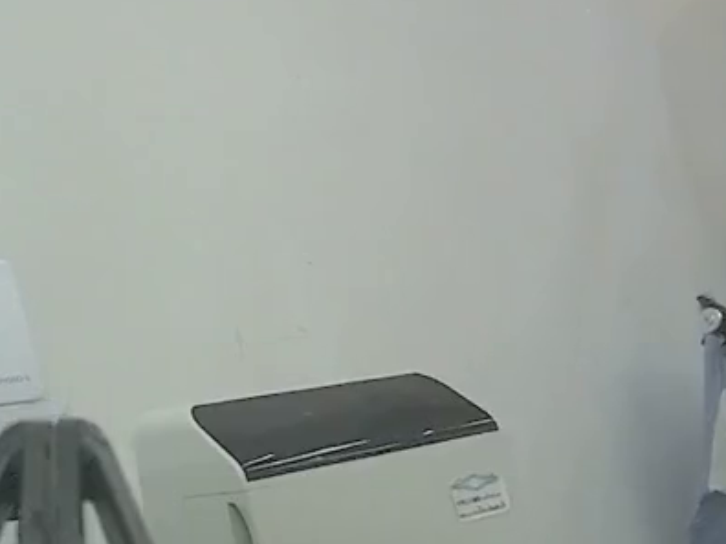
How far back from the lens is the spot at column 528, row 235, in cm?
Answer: 155.9
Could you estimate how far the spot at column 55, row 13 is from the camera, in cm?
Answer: 101.9
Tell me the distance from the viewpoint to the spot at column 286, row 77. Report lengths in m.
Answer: 1.247
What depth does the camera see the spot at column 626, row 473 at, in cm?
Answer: 165.1
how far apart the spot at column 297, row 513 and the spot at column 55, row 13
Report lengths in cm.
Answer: 62.6
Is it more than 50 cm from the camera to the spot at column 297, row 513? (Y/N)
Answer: Y
